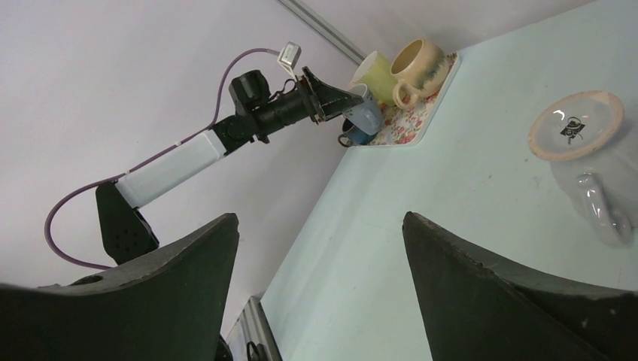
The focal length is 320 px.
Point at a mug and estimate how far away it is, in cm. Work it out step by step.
Position in the image: (419, 68)
Edges: (395, 86), (444, 54)
Apparent size = sqrt((444 - 395)**2 + (86 - 54)**2) = 59 px
Physical size ~ 10.5 cm
Distance = focal length * physical size / apparent size = 320 * 10.5 / 59 = 56.9 cm
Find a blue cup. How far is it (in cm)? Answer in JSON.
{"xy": [355, 137], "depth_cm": 76.5}
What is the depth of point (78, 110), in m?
0.71
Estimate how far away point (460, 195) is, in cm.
44.9
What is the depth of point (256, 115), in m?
0.60
